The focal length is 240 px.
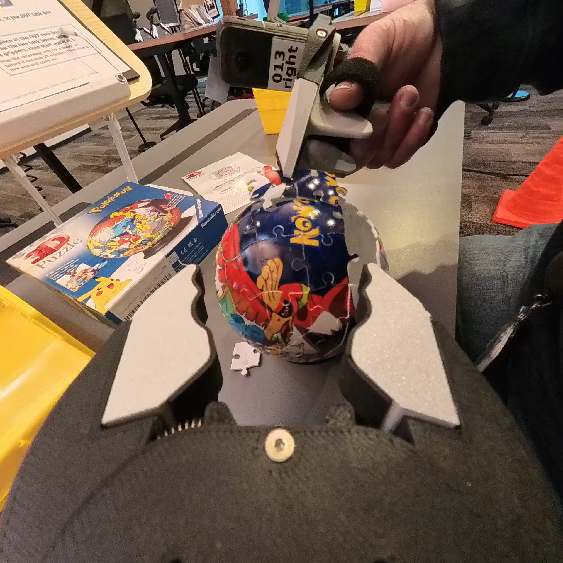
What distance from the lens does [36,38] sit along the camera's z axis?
0.30 meters

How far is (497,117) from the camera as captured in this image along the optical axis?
6.707 ft

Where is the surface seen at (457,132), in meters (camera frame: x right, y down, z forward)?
(0.334, -0.282, 0.447)

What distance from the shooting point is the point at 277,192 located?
14.4 cm

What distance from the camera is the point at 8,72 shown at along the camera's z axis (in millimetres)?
269

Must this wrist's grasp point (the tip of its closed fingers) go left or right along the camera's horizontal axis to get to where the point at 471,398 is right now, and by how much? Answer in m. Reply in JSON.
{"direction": "right", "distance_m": 0.049}

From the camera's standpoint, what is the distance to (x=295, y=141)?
0.14 m

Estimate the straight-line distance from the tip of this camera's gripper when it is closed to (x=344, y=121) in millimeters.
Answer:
109

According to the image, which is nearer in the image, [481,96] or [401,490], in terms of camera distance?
[401,490]

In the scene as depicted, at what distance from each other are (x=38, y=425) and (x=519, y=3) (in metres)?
0.44

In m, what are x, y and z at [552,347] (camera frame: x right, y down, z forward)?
(0.207, 0.050, 0.181)

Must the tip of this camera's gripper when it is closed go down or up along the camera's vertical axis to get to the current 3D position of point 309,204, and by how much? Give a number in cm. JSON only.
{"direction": "up", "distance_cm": 3.5}

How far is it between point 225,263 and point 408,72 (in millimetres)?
210

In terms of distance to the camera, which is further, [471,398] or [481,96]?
[481,96]

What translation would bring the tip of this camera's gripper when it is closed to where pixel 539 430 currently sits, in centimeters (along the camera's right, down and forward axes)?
(19.5, 12.3, 3.6)

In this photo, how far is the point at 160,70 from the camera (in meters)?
2.81

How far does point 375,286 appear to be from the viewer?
10.3cm

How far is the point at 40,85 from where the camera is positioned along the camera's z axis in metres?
0.28

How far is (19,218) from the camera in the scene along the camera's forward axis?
2.17m

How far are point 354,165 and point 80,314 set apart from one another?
1.159 ft

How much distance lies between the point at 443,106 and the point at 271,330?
240mm

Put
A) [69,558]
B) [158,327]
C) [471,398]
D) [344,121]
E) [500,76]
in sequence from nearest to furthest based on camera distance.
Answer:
1. [69,558]
2. [471,398]
3. [158,327]
4. [344,121]
5. [500,76]

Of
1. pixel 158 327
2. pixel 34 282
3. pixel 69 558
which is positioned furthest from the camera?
pixel 34 282

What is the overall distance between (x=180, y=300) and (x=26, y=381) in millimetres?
283

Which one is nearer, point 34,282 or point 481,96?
point 481,96

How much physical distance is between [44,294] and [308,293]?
0.40 metres

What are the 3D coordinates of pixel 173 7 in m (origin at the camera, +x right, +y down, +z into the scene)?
(-1.151, -2.907, 2.508)
